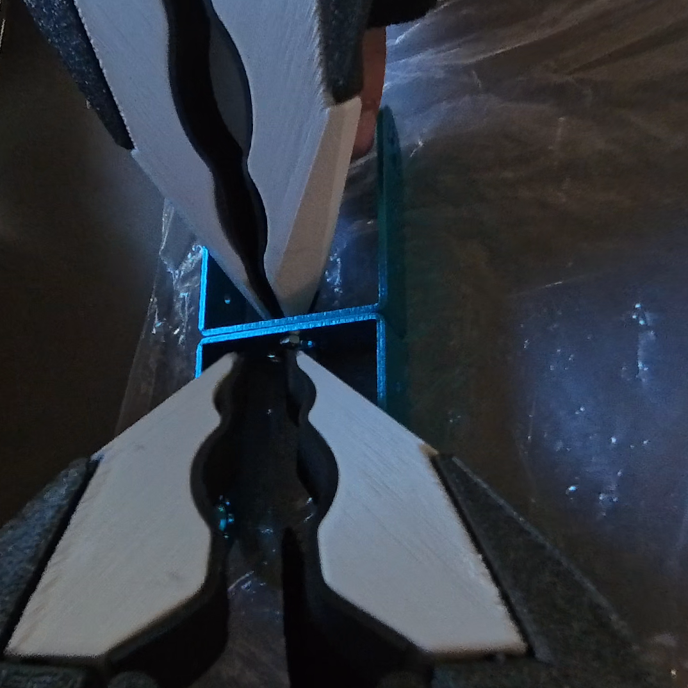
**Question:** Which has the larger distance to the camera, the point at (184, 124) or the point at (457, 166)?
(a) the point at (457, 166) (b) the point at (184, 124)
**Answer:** (a)

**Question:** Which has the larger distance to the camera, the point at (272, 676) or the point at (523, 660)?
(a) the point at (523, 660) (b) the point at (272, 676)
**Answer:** (b)

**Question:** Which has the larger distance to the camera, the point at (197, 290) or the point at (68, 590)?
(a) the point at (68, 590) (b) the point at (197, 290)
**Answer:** (b)

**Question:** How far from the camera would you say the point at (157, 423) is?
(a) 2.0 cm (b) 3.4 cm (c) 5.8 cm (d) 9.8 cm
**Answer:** (d)

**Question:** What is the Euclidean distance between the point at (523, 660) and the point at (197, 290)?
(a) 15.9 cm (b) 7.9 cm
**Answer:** (a)

